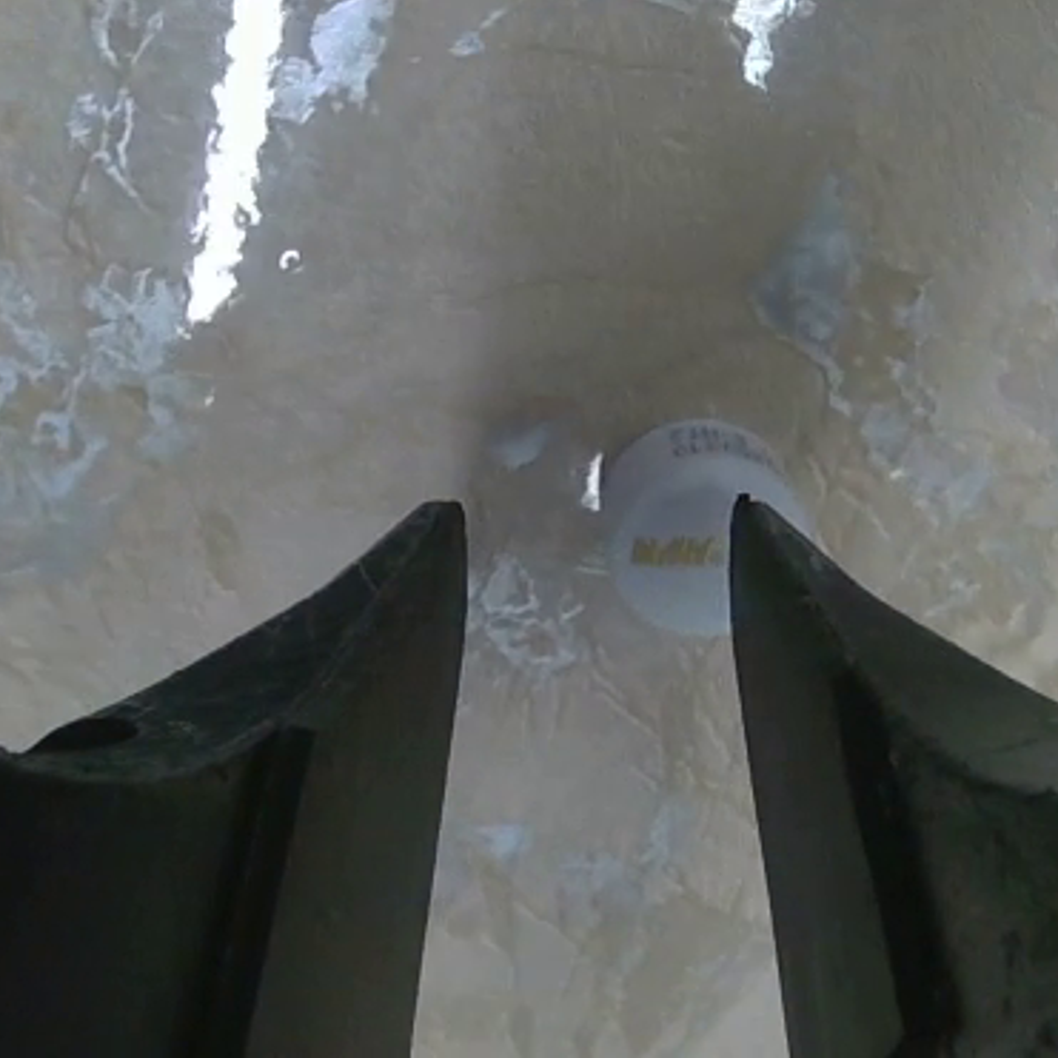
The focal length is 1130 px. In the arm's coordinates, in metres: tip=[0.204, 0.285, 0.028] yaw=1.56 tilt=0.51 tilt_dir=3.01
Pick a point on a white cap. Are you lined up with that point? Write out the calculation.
White cap: pixel (674, 489)
Spot straight below the gripper: (586, 461)
Gap right in the image ~ 0.012 m
Gap up in the image ~ 0.000 m
Image right, in the arm's axes = (cos(yaw), sin(yaw)) = (cos(1.56), sin(1.56)) = (0.011, 1.000)
Image up, in the arm's axes = (-sin(yaw), cos(yaw)) = (-1.000, 0.011)
Move = gap right * image right + gap up * image up = 0.012 * (0.011, 1.000) + 0.000 * (-1.000, 0.011) = (0.000, 0.012) m
New position = tip + move = (0.204, 0.285) + (0.000, 0.012) = (0.204, 0.297) m
Distance to move = sqrt(0.000**2 + 0.012**2) = 0.012 m
Lined up (within 0.02 m)? 0.012 < 0.02, so yes
